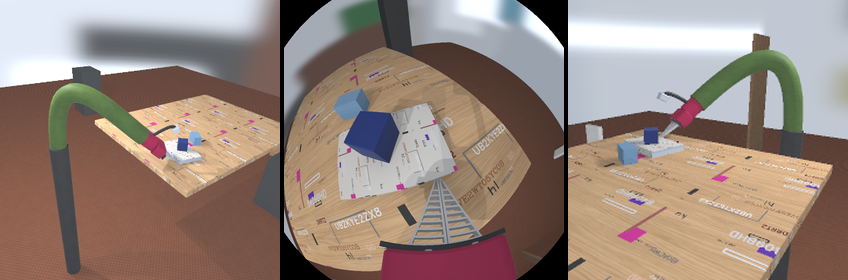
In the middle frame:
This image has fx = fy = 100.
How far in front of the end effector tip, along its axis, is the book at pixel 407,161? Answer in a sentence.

The book at pixel 407,161 lies ahead of the gripper tips, along the gripper axis, by 0.4in.

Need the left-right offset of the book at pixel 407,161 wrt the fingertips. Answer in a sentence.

The left-right offset of the book at pixel 407,161 with respect to the end effector is 1.6in to the left.

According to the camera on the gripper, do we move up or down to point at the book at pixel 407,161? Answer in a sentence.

Pointing the TCP at the book at pixel 407,161 means moving it in the image up.

